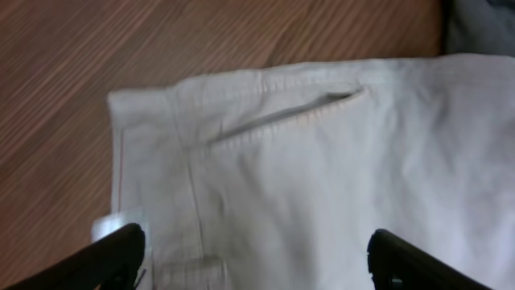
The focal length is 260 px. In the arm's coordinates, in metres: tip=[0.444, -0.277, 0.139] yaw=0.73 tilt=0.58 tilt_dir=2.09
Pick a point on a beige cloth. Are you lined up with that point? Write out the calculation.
Beige cloth: at (267, 192)
Spot straight below the gripper: (236, 203)
Gap right in the picture: about 0.024 m
Gap up in the picture: about 0.010 m
Picture right, in the arm's axes = (cos(yaw), sin(yaw)) = (cos(0.73), sin(0.73)) = (0.745, 0.667)
Picture up, in the arm's axes = (-sin(yaw), cos(yaw)) = (-0.667, 0.745)
Move = gap right * picture right + gap up * picture up = 0.024 * (0.745, 0.667) + 0.010 * (-0.667, 0.745) = (0.011, 0.023) m
Goal = tip + move = (0.444, -0.277) + (0.011, 0.023) = (0.455, -0.254) m
Length of the move = sqrt(0.011^2 + 0.023^2) = 0.025 m
Lined up (within 0.02 m)? 0.025 >= 0.02, so no
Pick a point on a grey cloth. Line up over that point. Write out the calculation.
Grey cloth: at (479, 18)
Spot straight below the gripper: (236, 203)
Gap right in the picture: about 0.235 m
Gap up in the picture: about 0.179 m
Picture right, in the arm's axes = (cos(yaw), sin(yaw)) = (cos(0.73), sin(0.73)) = (0.745, 0.667)
Picture up, in the arm's axes = (-sin(yaw), cos(yaw)) = (-0.667, 0.745)
Move = gap right * picture right + gap up * picture up = 0.235 * (0.745, 0.667) + 0.179 * (-0.667, 0.745) = (0.056, 0.290) m
Goal = tip + move = (0.444, -0.277) + (0.056, 0.290) = (0.500, 0.013) m
Length of the move = sqrt(0.056^2 + 0.290^2) = 0.295 m
Already lined up (within 0.02 m)? 0.295 >= 0.02, so no
